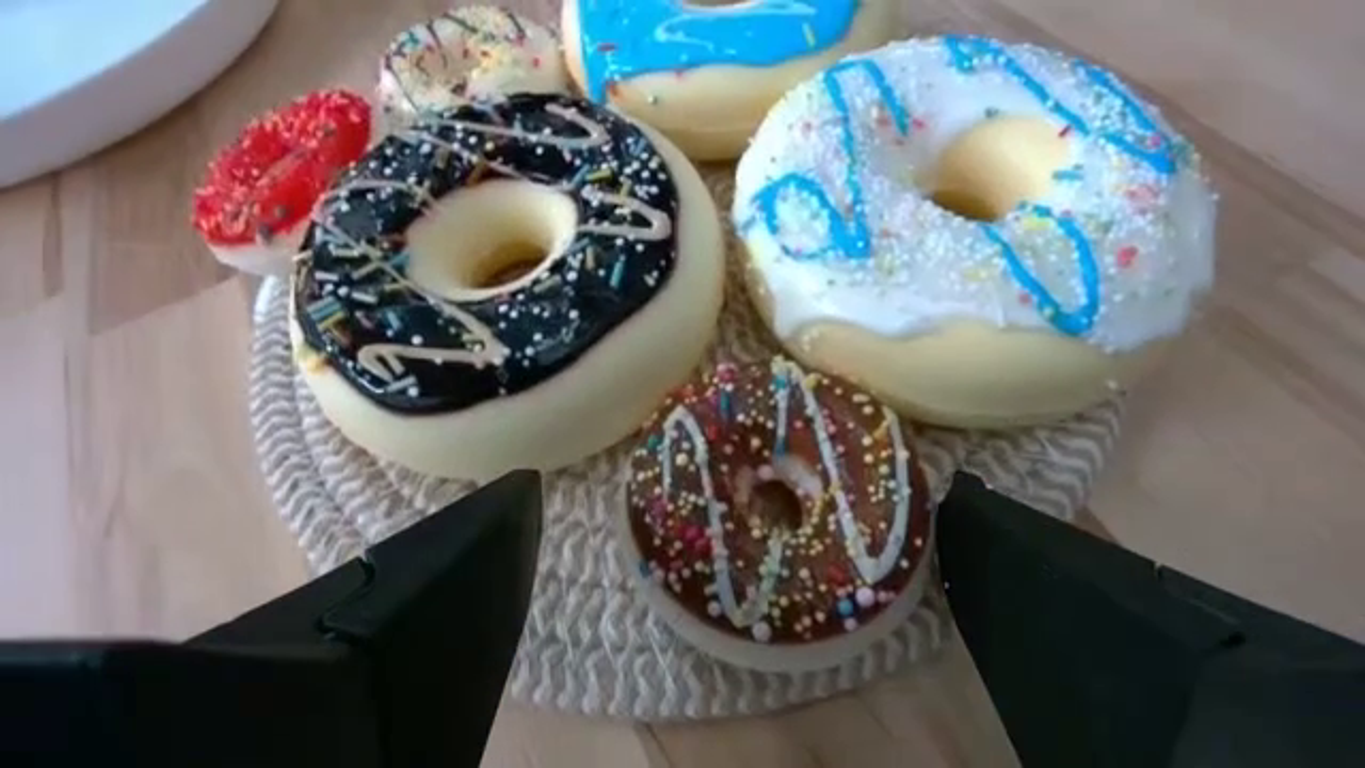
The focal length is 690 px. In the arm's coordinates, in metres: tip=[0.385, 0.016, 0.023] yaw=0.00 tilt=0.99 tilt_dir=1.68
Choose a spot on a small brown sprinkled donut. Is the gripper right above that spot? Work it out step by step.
Small brown sprinkled donut: at (777, 506)
Spot straight below the gripper: (752, 511)
Offset right in the image: about 0.005 m
Offset up in the image: about -0.004 m
Image right, in the arm's axes = (cos(yaw), sin(yaw)) = (cos(0.00), sin(0.00)) = (1.000, 0.000)
Image up, in the arm's axes = (-sin(yaw), cos(yaw)) = (0.000, 1.000)
Move = offset right * image right + offset up * image up = 0.005 * (1.000, 0.000) + (-0.004) * (0.000, 1.000) = (0.005, -0.004) m
Target = tip + move = (0.385, 0.016) + (0.005, -0.004) = (0.390, 0.012) m
Distance to move = sqrt(0.005^2 + (-0.004)^2) = 0.006 m
Lined up (within 0.02 m)? 0.006 < 0.02, so yes
